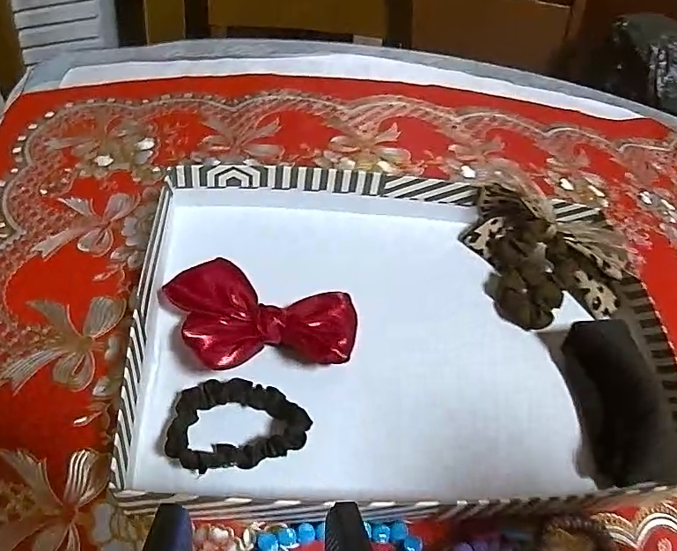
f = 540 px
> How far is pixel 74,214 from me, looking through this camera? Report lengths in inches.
Around 14.3 inches.
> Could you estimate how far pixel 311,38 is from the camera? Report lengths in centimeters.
That's 100.8 centimeters.
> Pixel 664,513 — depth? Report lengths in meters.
Around 0.273 meters.
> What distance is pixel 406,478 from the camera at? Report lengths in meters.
Around 0.263 meters.
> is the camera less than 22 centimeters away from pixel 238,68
no
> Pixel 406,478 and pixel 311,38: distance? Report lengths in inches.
It's about 37.2 inches.
